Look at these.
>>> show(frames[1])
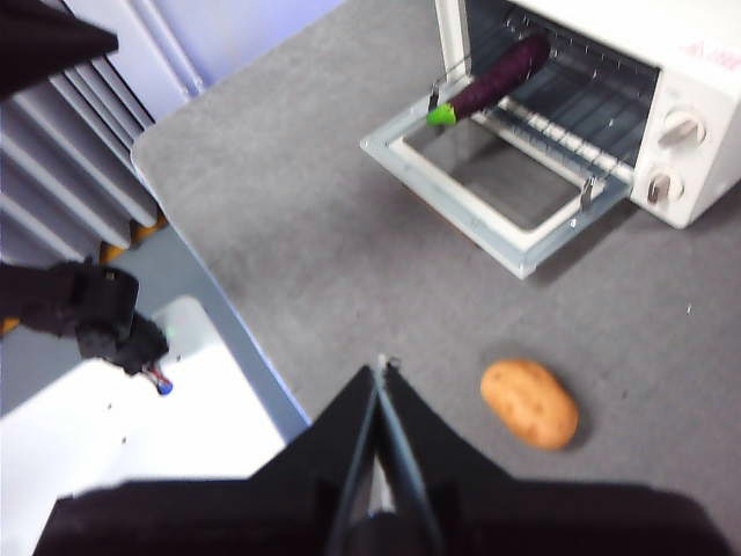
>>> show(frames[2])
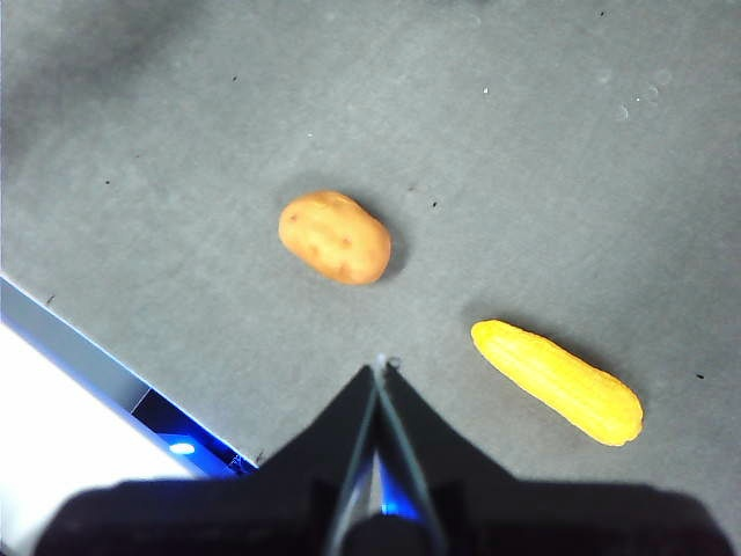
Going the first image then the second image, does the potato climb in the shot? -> yes
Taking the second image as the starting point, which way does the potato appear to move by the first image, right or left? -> right
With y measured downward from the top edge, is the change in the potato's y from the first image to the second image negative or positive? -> negative
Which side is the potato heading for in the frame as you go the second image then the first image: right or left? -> right
